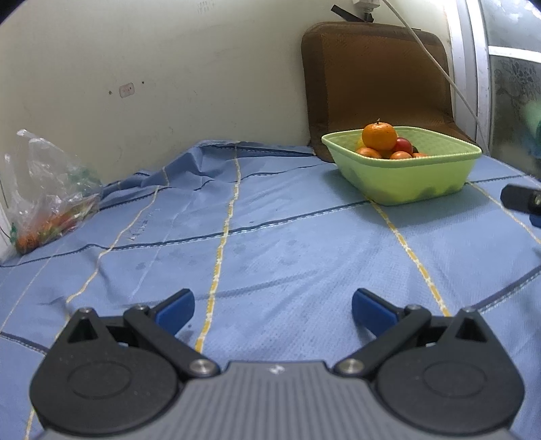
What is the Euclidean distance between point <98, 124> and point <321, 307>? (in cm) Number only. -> 55.5
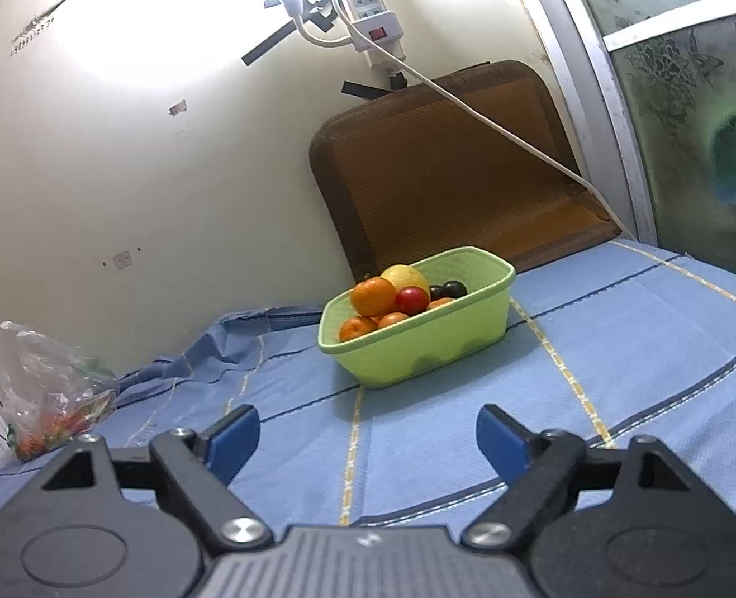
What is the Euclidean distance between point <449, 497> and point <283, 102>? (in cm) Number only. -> 55.4
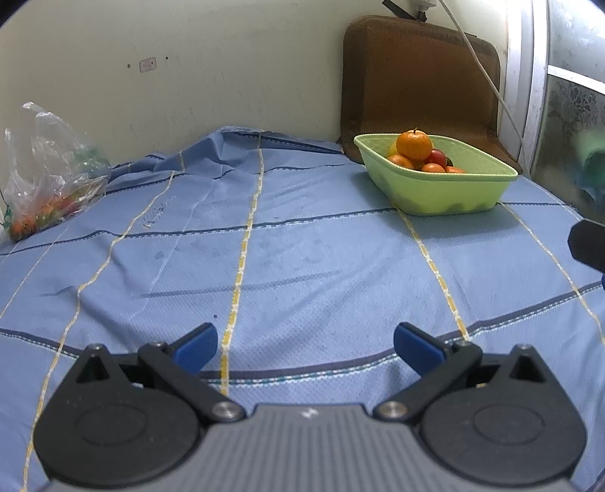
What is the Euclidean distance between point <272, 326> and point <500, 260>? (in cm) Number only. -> 21.2
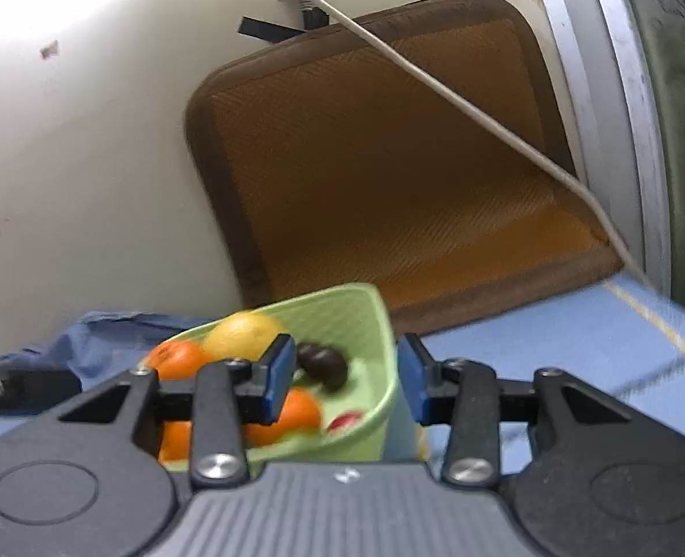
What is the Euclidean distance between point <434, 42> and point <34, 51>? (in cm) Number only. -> 48.4
